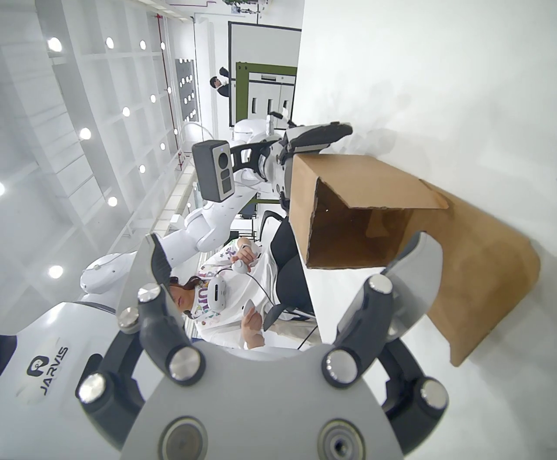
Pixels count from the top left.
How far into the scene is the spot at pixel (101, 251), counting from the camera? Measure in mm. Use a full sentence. From the viewpoint of this photo, the spot at pixel (101, 251) is 4188 millimetres away.
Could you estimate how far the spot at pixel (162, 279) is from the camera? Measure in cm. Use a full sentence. The estimated depth of the spot at pixel (162, 279) from the camera is 9.4 centimetres.
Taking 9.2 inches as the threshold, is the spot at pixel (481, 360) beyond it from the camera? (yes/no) no
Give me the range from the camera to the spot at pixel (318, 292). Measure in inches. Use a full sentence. Seen from the camera, the spot at pixel (318, 292) lies at a depth of 15.5 inches.
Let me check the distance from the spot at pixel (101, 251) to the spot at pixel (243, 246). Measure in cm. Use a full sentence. The segment joining the spot at pixel (101, 251) and the spot at pixel (243, 246) has a length of 485.8 centimetres.
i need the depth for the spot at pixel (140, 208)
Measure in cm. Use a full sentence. The estimated depth of the spot at pixel (140, 208) from the camera is 523.7 centimetres.
